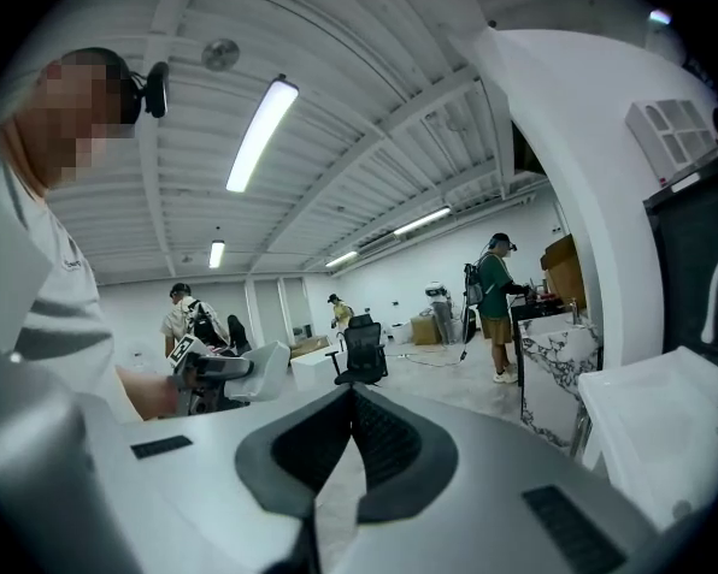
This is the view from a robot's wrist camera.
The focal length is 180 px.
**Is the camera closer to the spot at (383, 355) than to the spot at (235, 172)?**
No

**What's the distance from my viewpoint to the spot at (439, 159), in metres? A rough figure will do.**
Roughly 2.1 m

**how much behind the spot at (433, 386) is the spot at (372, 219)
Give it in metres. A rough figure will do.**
Roughly 1.7 m

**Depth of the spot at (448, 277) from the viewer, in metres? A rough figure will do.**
Roughly 4.1 m

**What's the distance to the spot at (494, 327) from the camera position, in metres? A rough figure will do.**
Roughly 1.6 m

